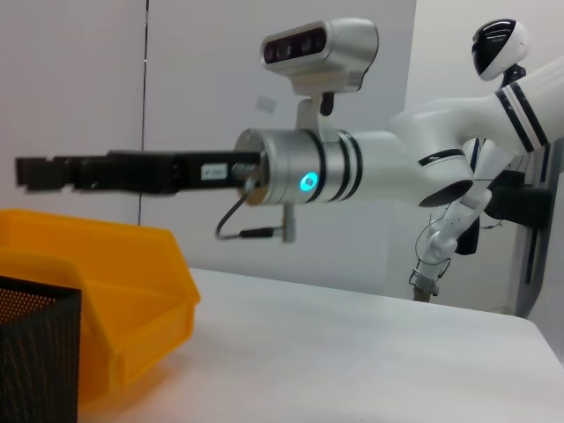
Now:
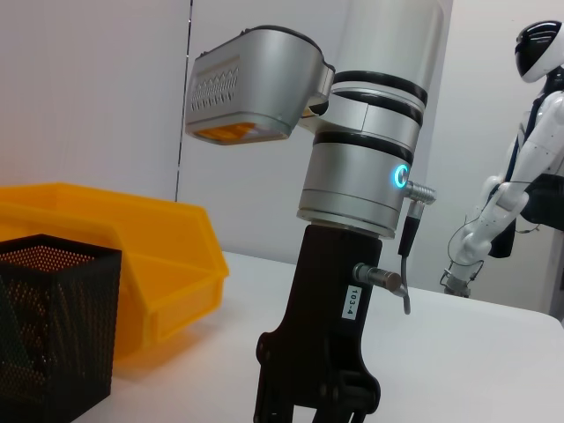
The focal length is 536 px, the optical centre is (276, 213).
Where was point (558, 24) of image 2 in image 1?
[512, 22]
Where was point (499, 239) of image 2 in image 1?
[464, 236]
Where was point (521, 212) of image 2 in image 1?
[484, 209]
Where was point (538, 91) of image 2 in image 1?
[495, 89]
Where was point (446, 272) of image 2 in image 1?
[414, 271]
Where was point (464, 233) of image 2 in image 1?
[431, 231]
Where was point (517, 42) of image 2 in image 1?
[474, 41]
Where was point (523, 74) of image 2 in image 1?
[480, 72]
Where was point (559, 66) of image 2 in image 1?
[515, 64]
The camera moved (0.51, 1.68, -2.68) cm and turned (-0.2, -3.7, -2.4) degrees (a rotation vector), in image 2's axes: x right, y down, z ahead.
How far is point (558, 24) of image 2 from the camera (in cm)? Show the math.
Match in image 1: (512, 22)
Lens distortion: small
Without the rotation = (512, 22) rotated by (0.2, 3.7, 2.4) degrees = (563, 25)
Disparity in x = 563 - 558 = 5 px, too small to triangulate
Estimated depth ≈ 180.9 cm
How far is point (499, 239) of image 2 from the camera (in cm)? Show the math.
Match in image 1: (464, 236)
Lens distortion: small
Without the rotation = (464, 236) rotated by (0.2, 3.7, 2.4) degrees = (503, 243)
Disparity in x = 503 - 499 = 4 px, too small to triangulate
Estimated depth ≈ 199.2 cm
